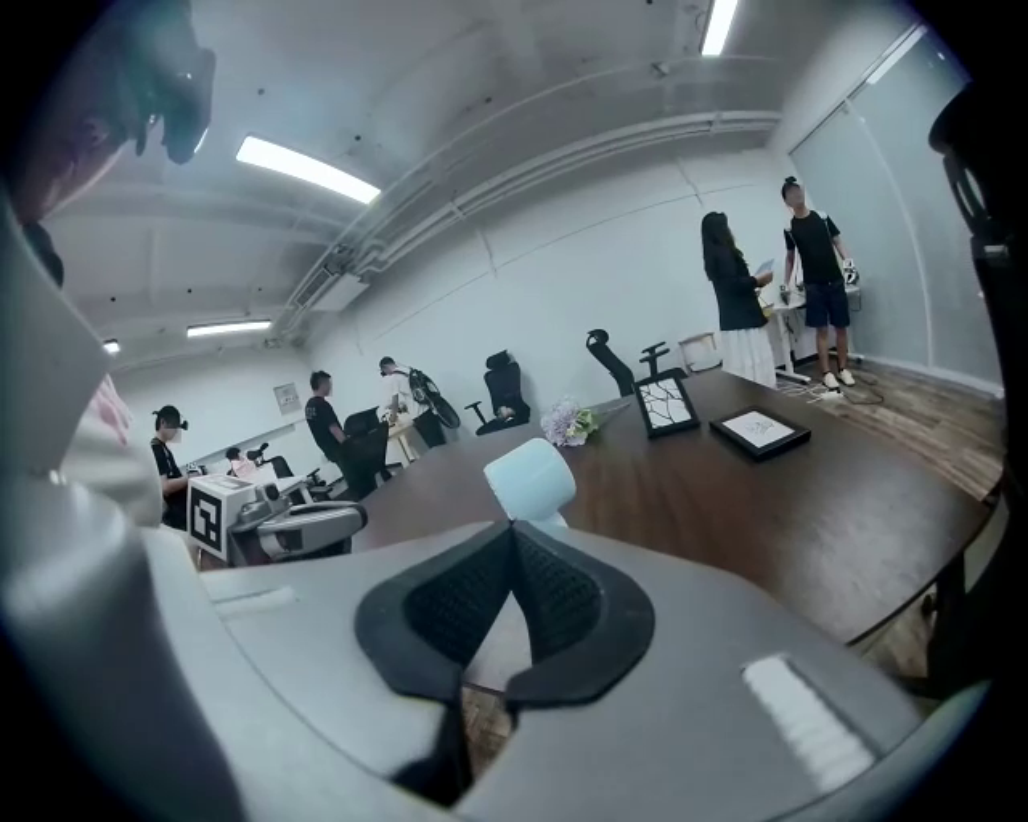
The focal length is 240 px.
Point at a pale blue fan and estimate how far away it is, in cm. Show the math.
Location: (532, 477)
Opposite edges: (503, 508), (570, 470)
Size in the image = √((570 - 503)² + (508 - 470)²) = 77 px
Real size ≈ 5.7 cm
Depth = focal length × real size / size in the image = 240 × 5.7 / 77 = 17.8 cm
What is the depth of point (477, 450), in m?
0.837
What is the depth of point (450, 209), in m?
2.105
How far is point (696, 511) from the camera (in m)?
0.248
